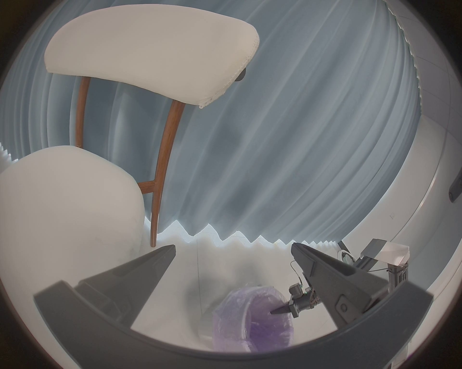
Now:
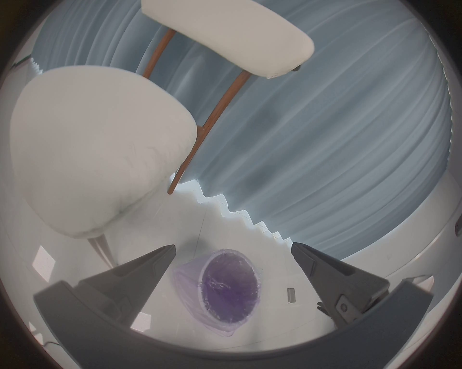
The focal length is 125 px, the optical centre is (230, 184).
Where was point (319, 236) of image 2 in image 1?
[320, 227]
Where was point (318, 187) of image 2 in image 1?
[305, 189]
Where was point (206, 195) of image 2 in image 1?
[191, 234]
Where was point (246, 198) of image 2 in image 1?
[235, 222]
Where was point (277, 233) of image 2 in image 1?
[279, 240]
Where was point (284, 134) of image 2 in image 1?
[253, 148]
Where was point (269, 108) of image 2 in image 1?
[227, 126]
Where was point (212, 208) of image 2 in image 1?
[203, 242]
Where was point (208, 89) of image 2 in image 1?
[152, 126]
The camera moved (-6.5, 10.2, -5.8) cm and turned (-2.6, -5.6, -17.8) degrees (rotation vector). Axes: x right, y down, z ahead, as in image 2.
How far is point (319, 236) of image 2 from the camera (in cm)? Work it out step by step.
Match in image 1: (320, 227)
Lens distortion: too large to triangulate
Depth by eye ≈ 90.8 cm
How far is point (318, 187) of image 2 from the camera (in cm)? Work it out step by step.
Match in image 1: (305, 189)
Lens distortion: too large to triangulate
Depth by eye ≈ 59.0 cm
